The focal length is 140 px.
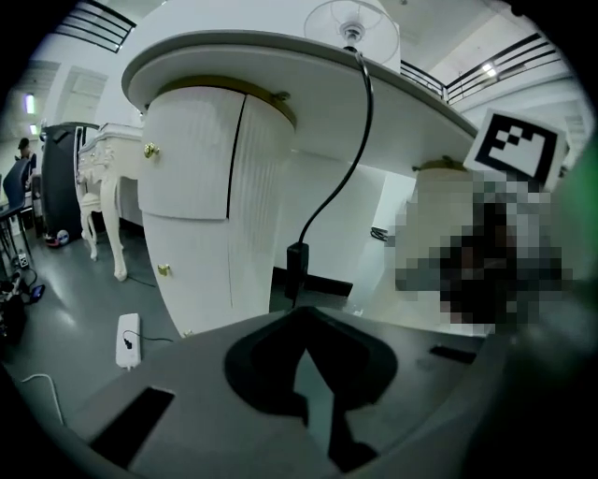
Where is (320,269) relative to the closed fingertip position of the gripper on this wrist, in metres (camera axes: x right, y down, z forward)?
(0.095, 0.126, 0.678)

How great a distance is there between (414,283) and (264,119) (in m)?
0.528

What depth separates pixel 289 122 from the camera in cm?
26.9

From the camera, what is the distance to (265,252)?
36.6cm

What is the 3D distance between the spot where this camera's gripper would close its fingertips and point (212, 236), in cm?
21.8

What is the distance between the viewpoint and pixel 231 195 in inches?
8.91

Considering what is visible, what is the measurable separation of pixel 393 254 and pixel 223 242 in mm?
505

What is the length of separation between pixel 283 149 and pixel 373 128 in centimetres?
21.6

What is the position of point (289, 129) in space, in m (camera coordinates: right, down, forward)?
(-0.030, -0.259, 0.286)

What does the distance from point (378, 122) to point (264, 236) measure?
0.366 metres

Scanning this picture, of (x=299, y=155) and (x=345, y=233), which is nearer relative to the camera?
(x=299, y=155)

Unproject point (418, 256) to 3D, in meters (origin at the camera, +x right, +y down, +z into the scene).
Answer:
(0.322, 0.051, 0.326)

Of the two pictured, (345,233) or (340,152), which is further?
(345,233)

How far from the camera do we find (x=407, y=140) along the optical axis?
24.9cm

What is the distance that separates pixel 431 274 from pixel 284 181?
0.466 m

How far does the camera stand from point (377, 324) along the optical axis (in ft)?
0.218

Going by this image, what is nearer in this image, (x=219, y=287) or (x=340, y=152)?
(x=219, y=287)

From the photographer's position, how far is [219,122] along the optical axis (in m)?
0.163

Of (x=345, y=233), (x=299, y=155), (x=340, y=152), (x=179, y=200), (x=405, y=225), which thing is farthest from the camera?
(x=345, y=233)

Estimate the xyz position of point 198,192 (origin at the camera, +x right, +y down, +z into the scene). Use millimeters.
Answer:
(-166, -74, 191)

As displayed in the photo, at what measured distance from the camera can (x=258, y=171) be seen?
249mm

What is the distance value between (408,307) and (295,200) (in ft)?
2.048

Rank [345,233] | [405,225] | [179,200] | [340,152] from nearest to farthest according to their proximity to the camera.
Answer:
[179,200] < [405,225] < [340,152] < [345,233]

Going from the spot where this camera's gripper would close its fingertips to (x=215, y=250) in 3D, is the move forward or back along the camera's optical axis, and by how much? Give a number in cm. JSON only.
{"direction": "forward", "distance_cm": 13.5}

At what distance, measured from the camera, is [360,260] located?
2.483 feet

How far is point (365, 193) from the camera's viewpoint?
2.117ft

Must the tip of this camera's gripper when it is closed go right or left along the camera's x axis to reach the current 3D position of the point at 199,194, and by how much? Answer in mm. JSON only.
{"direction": "left", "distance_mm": 173}
